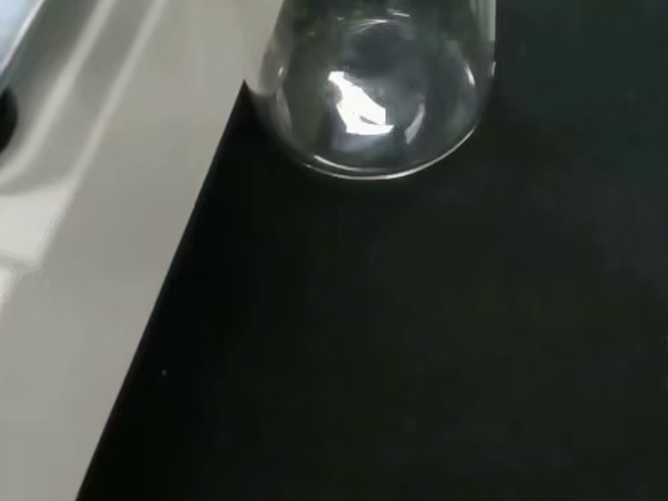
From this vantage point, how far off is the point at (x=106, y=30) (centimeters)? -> 18.2 cm
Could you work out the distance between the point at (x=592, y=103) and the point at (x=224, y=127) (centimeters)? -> 9.6 cm
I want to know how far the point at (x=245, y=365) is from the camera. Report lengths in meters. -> 0.213 m
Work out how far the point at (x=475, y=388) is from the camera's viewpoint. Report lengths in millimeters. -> 203 mm
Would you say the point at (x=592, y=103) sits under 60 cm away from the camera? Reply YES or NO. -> YES
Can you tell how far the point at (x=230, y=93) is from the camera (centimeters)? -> 23.3 cm
